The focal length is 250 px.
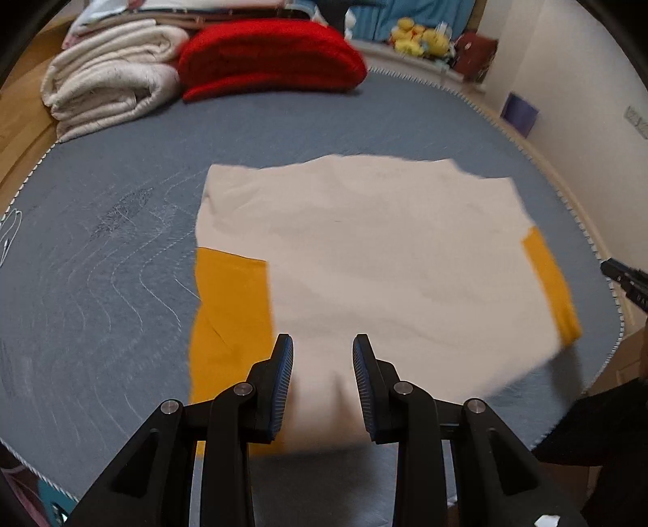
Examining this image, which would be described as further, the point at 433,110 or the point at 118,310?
the point at 433,110

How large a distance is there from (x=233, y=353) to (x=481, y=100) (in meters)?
1.81

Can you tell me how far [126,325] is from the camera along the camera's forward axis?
218mm

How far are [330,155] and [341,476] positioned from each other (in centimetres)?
47.0

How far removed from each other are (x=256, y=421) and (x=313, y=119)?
0.59 meters

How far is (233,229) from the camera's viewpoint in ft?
0.93

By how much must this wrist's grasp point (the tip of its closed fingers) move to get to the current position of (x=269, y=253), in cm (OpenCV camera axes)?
(-5.9, -5.8, 13.9)

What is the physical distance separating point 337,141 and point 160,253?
384 mm

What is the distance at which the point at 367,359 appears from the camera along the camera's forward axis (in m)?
0.10

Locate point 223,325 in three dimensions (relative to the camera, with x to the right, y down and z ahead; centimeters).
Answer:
(-9.4, 4.8, 22.0)

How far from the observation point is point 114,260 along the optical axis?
0.835ft

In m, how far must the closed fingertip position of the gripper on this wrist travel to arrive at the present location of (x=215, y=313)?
0.14

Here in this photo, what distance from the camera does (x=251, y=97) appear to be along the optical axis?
567 millimetres

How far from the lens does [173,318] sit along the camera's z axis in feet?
0.77

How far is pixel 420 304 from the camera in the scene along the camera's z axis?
0.26m

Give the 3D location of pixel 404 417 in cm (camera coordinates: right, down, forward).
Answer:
(2.6, 4.5, 6.6)

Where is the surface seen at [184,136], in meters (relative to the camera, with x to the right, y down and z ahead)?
(-0.302, -0.301, 0.422)

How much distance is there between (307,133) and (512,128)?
1109 mm

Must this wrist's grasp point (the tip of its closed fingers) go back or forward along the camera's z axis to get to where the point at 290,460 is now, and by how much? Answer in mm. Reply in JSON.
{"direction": "forward", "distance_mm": 43}

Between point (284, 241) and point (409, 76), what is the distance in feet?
4.42

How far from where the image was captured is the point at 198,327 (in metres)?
0.22

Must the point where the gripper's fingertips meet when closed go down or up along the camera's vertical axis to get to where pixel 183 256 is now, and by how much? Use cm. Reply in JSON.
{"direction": "up", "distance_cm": 5.8}

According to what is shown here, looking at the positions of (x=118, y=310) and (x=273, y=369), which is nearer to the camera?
(x=273, y=369)

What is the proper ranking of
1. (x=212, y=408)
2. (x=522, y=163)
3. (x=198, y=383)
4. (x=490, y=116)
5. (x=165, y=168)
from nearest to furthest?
(x=212, y=408) < (x=198, y=383) < (x=165, y=168) < (x=522, y=163) < (x=490, y=116)

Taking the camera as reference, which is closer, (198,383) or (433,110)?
(198,383)

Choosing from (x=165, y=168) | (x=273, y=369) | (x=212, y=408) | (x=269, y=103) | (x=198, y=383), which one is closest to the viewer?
(x=212, y=408)

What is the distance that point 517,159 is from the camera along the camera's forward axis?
0.66 m
